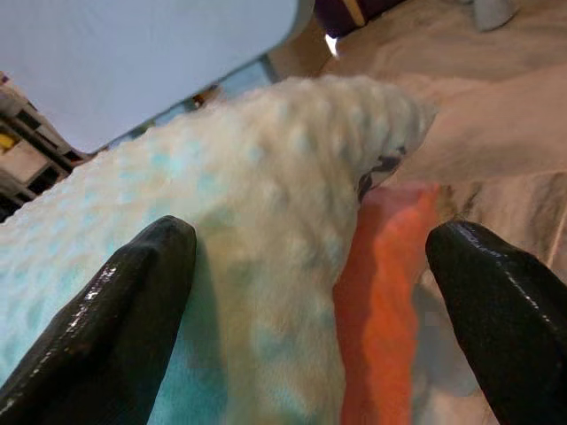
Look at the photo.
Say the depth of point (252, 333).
94mm
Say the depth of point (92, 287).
67mm
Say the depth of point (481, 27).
1004mm
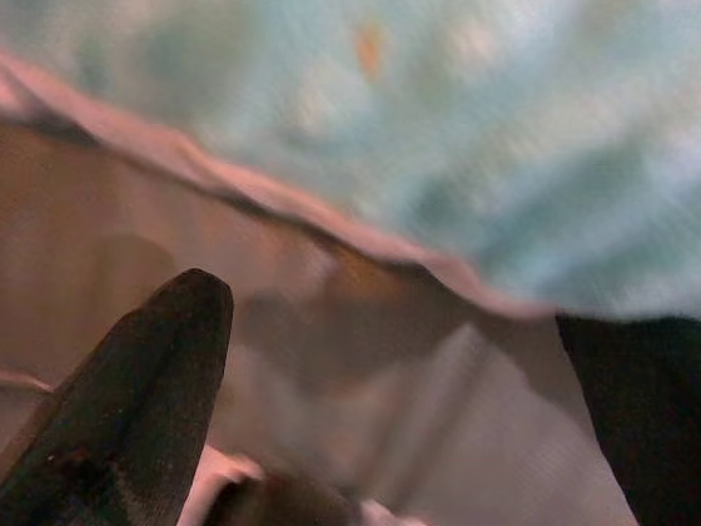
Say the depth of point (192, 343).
80mm
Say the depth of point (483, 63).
60mm
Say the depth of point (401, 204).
71mm
